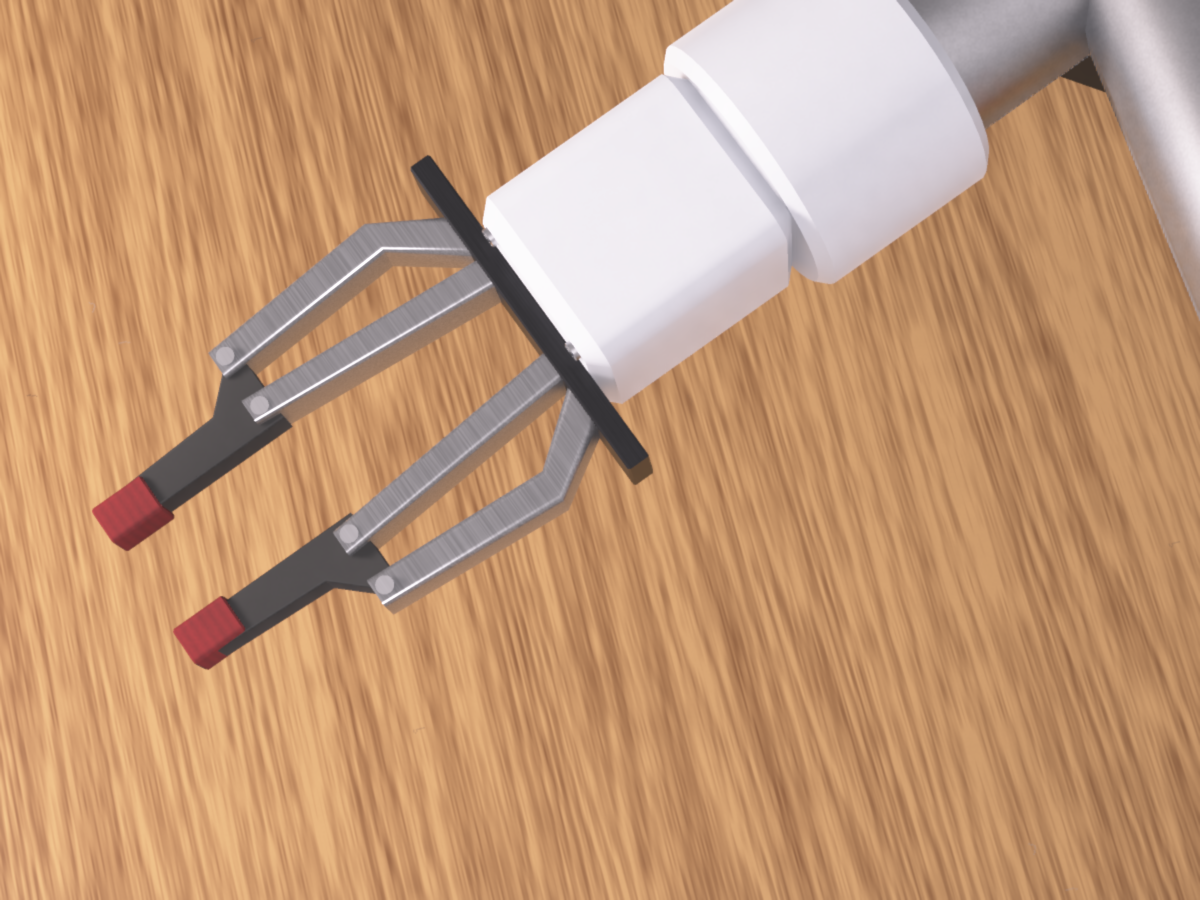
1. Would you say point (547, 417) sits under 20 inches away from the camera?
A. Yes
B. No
B.
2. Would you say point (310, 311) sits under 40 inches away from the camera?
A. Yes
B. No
A.
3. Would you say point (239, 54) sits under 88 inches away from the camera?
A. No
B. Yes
B.
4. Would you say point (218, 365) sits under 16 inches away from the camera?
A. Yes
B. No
B.
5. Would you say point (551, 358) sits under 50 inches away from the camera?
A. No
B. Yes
B.
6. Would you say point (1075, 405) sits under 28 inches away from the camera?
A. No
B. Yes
A.
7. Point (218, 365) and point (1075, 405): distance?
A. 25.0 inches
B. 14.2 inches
B.
